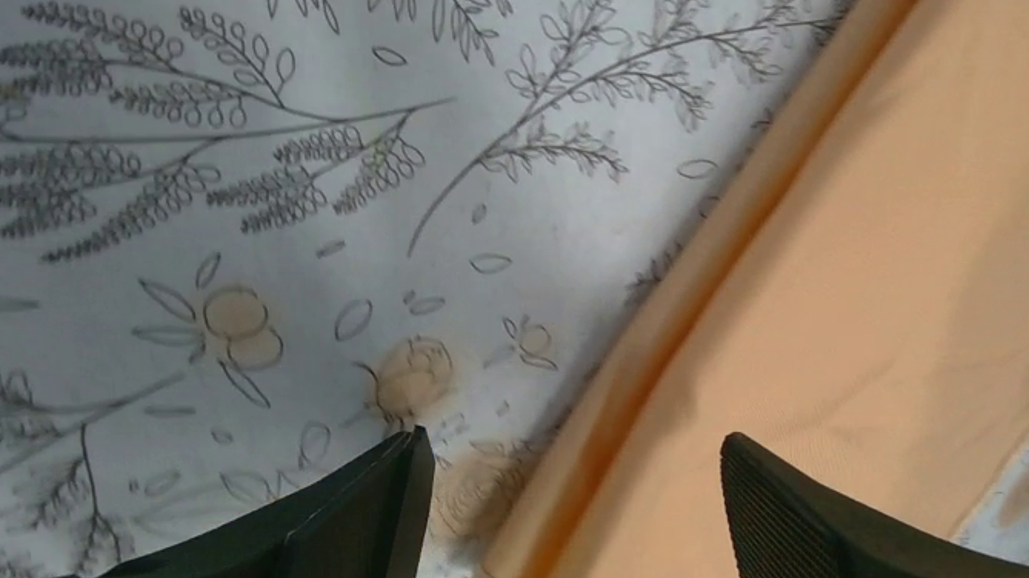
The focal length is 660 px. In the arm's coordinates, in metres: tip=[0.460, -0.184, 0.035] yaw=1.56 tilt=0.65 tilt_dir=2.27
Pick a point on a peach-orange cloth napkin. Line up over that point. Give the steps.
Peach-orange cloth napkin: at (939, 257)
Going straight down, the gripper lands at: (532, 400)
Error right in the image ≈ 0.143 m
Error up in the image ≈ 0.018 m
Image right, in the arm's axes = (cos(yaw), sin(yaw)) = (cos(1.56), sin(1.56)) = (0.011, 1.000)
Image up, in the arm's axes = (-sin(yaw), cos(yaw)) = (-1.000, 0.011)
Move = error right * image right + error up * image up = 0.143 * (0.011, 1.000) + 0.018 * (-1.000, 0.011) = (-0.016, 0.143) m
New position = tip + move = (0.460, -0.184) + (-0.016, 0.143) = (0.444, -0.041) m
Length of the move = sqrt((-0.016)^2 + 0.143^2) = 0.144 m
Already lined up (within 0.02 m)? 0.144 >= 0.02, so no
